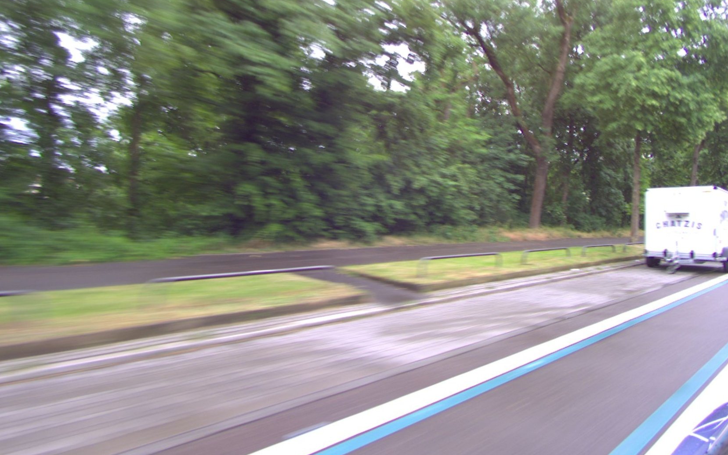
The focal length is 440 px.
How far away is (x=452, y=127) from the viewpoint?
19857mm

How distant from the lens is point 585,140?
29966 mm

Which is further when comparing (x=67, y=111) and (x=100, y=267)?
(x=67, y=111)

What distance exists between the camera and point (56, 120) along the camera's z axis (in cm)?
2028

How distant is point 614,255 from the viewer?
1509 centimetres

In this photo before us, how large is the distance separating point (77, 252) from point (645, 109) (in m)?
20.5

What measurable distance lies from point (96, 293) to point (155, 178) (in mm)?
8663

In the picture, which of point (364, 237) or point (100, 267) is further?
point (364, 237)

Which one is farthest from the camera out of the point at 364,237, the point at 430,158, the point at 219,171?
the point at 430,158

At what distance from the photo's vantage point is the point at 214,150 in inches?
488

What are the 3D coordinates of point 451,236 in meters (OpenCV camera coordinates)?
(3.75, 0.37, 18.78)

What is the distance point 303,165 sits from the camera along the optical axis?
13048 millimetres

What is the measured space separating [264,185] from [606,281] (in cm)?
930

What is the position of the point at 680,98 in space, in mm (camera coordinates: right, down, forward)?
(12507, -4907, 17511)

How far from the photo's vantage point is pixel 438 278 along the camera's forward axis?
8910 mm

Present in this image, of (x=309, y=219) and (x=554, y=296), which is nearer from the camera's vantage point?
(x=554, y=296)

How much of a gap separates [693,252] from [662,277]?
8.67 feet

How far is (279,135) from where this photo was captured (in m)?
14.3

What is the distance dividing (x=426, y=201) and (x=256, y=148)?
27.9ft

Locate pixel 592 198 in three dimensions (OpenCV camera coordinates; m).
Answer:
(14.35, -1.77, 27.84)

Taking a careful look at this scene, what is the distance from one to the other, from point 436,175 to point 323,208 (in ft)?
16.2

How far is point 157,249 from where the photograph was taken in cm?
1059

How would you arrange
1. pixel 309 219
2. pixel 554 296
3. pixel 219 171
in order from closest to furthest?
1. pixel 554 296
2. pixel 219 171
3. pixel 309 219
